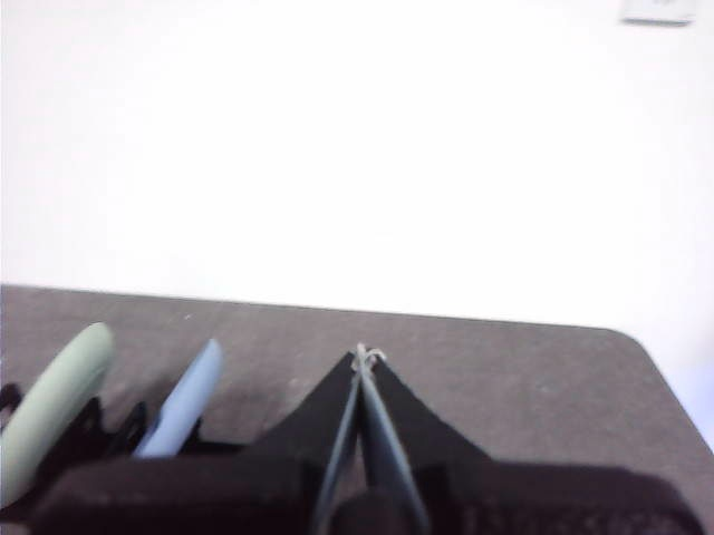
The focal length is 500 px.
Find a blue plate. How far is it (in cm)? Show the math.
Location: (184, 402)
Edge pixels: (169, 394), (201, 413)
Span in pixels = sqrt((201 - 169)**2 + (413 - 394)**2) = 37 px
Physical span ~ 3.2 cm
Depth = focal length * physical span / span in pixels = 500 * 3.2 / 37 = 43.2 cm
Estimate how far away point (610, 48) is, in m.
0.641
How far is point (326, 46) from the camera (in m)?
0.672
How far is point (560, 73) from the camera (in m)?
0.661
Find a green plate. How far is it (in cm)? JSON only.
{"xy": [50, 414], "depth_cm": 42.5}
